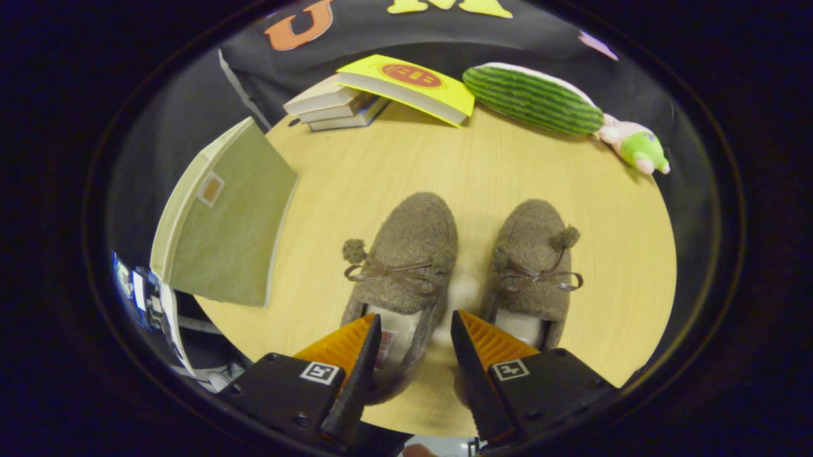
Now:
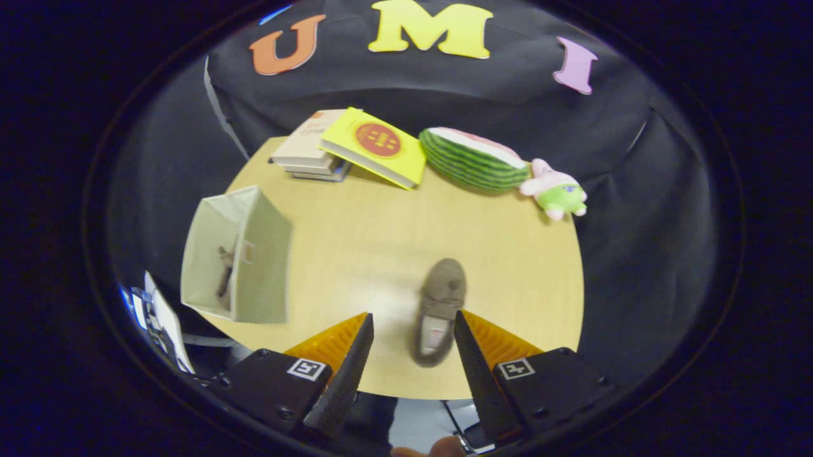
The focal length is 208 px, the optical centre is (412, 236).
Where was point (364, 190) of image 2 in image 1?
[398, 133]
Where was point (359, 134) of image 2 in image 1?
[386, 69]
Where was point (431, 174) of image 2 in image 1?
[484, 114]
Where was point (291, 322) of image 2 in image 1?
[273, 307]
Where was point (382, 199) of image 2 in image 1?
[422, 138]
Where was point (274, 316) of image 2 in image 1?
[246, 294]
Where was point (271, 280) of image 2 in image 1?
[249, 240]
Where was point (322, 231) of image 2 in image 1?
[336, 179]
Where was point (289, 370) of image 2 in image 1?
on the gripper
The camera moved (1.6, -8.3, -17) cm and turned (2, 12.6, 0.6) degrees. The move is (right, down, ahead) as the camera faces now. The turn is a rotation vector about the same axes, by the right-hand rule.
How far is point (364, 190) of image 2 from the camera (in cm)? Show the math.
Match in image 1: (398, 133)
Lens distortion: too large to triangulate
Depth ≈ 52.0 cm
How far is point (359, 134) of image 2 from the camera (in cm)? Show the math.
Match in image 1: (386, 69)
Lens distortion: too large to triangulate
Depth ≈ 44.1 cm
